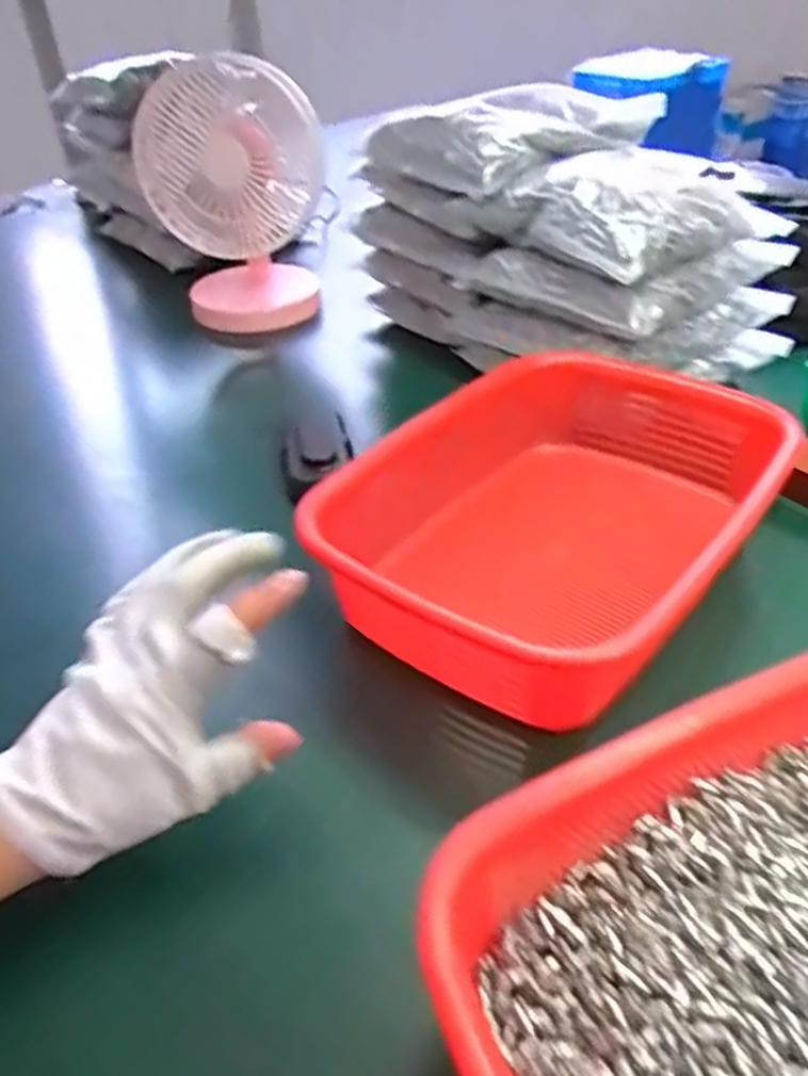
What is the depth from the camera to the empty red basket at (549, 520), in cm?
50.5
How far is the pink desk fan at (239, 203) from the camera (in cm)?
84.1
